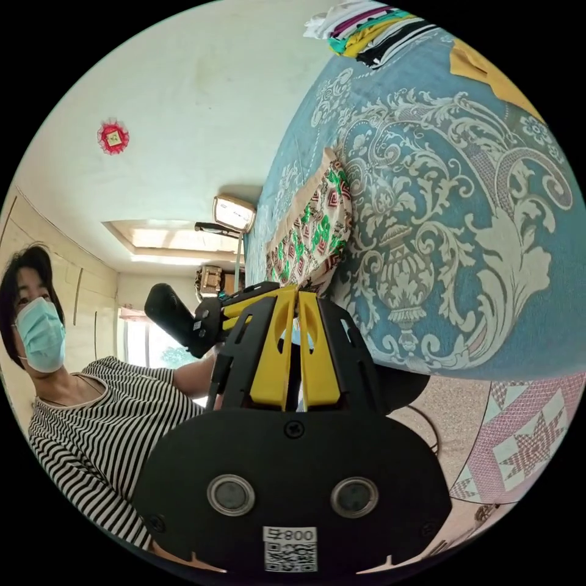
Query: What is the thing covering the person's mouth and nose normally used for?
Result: It is a face mask, normally used to limit the spread of germs or keep out dust.
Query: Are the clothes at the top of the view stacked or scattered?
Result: They are stacked in a neat pile.
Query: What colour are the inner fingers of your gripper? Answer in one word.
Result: Yellow
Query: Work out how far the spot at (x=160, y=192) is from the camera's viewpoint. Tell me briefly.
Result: Somewhere near 48.8 inches.
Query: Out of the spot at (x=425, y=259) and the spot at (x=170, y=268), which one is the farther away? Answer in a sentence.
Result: It's the spot at (x=170, y=268).
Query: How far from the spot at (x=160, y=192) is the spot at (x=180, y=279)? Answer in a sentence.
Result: It comes to 126.2 inches.
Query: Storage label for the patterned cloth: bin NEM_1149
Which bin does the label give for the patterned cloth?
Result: The label gives bin NEM_1149 for the patterned cloth.
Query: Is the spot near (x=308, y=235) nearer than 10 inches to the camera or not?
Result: No.
